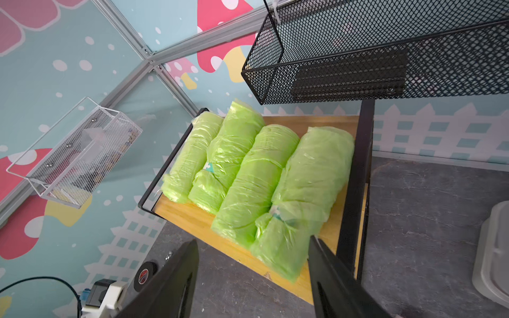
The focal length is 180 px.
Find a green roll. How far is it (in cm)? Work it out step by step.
Position in the image: (246, 203)
Edge pixels: (229, 239), (284, 126)
Size in the image = sqrt((284 - 229)^2 + (239 - 126)^2) = 126 px
Physical size: about 13.0 cm
Depth = focal length * physical size / size in the image = 180 * 13.0 / 126 = 18.6 cm
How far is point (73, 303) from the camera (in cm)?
58.1
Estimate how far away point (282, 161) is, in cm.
19.6
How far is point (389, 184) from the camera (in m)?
0.48
